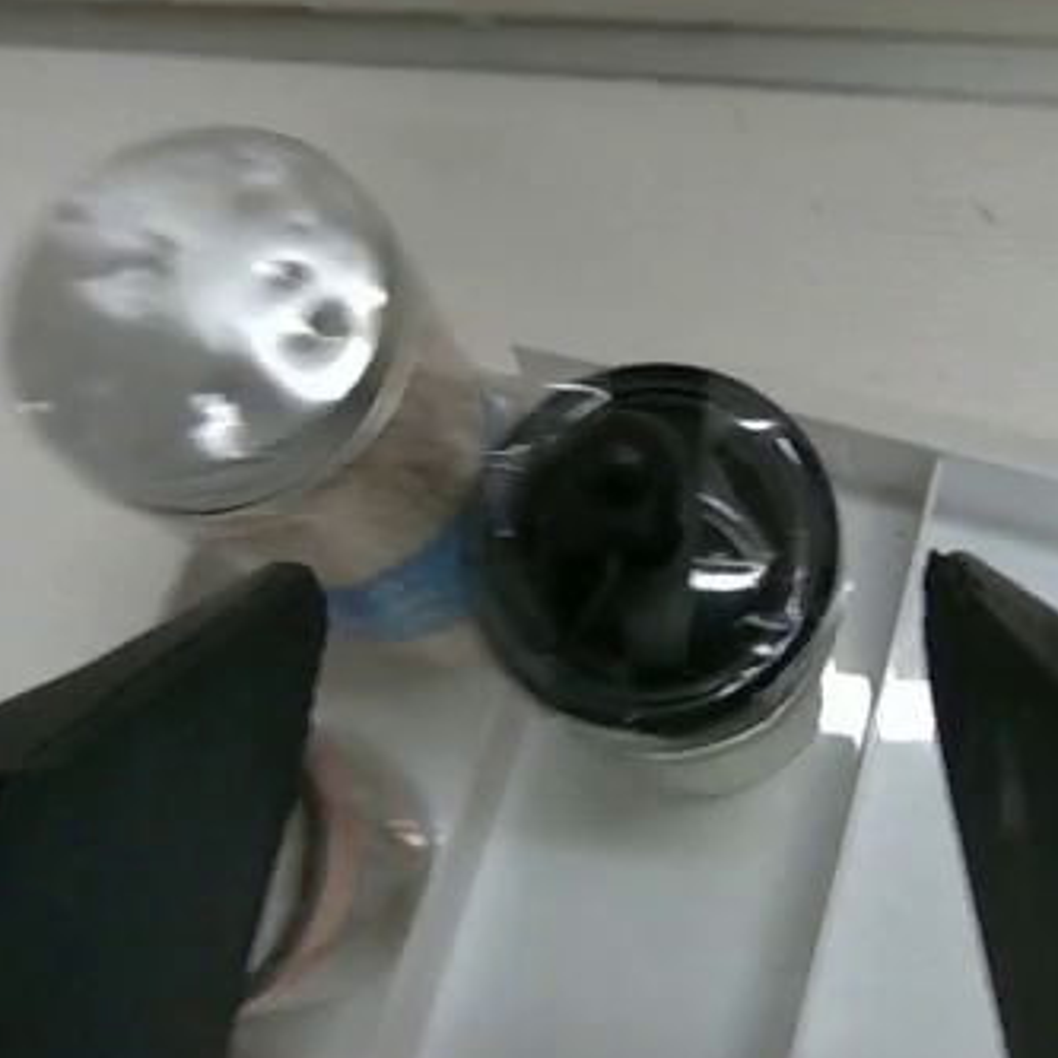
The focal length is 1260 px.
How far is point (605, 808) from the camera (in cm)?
29.4
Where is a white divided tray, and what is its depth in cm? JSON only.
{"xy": [646, 983], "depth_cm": 27.9}
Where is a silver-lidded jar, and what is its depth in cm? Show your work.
Pixel: (230, 351)
Edge pixels: (187, 530), (377, 210)
Size in the image = √((377 − 187)² + (530 − 210)²) = 372 px
Real size ≈ 5.4 cm
Depth = focal length × real size ÷ size in the image = 1260 × 5.4 ÷ 372 = 18.3 cm
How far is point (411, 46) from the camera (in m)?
0.387
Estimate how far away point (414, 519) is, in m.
0.214
